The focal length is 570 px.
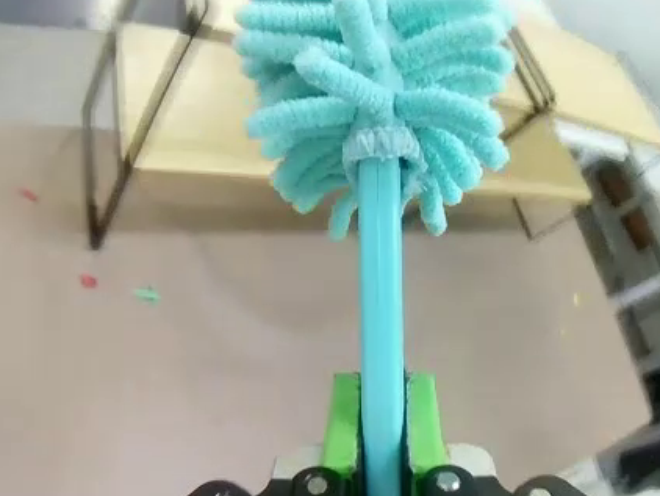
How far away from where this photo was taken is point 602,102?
72.1 cm

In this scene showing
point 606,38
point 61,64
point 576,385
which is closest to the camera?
point 576,385

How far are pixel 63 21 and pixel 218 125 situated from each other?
1598 millimetres

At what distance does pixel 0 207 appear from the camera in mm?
577

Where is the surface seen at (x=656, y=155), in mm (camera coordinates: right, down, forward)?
(1321, -388, 2034)

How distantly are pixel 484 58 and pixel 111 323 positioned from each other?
1.819 feet

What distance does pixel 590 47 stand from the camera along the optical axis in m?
0.819

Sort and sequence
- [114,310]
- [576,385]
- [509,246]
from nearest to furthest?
1. [114,310]
2. [576,385]
3. [509,246]

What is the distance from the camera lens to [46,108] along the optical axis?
158.5 cm

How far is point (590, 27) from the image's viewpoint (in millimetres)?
2124

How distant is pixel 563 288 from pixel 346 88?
1.046 metres

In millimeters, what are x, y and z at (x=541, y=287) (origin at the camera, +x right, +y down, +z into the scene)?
(398, 73, 1018)

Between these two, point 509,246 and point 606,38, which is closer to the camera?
point 509,246

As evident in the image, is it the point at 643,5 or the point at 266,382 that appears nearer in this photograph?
the point at 266,382

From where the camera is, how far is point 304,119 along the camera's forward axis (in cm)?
12.7

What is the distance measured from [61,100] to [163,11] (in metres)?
0.592

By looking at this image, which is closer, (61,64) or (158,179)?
(158,179)

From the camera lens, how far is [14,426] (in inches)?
19.23

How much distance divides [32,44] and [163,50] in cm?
142.8

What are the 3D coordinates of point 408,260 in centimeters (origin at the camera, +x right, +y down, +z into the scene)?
(12.1, 1.9, 86.6)

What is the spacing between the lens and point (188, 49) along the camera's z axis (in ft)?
1.266

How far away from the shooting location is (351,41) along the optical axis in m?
0.122

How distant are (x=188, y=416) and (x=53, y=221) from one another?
0.885 ft
